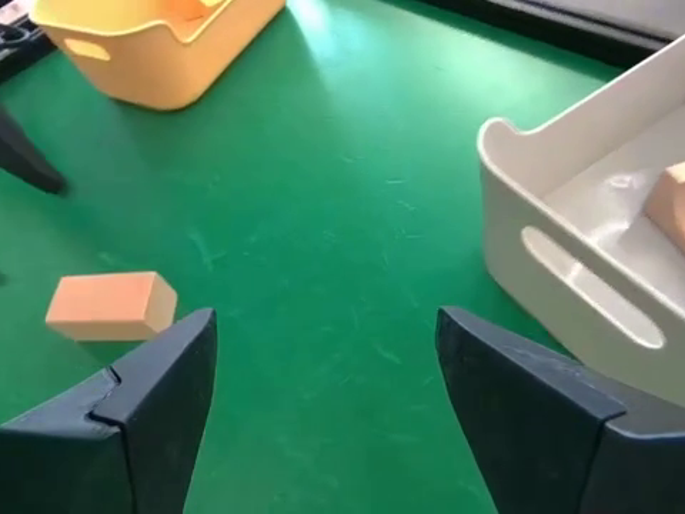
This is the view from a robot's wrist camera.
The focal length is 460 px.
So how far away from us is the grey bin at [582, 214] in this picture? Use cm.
25.3
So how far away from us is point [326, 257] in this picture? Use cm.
26.5
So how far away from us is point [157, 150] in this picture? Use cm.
33.7
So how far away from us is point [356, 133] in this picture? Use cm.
31.5
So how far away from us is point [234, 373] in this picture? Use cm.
23.4
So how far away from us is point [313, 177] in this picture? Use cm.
29.9
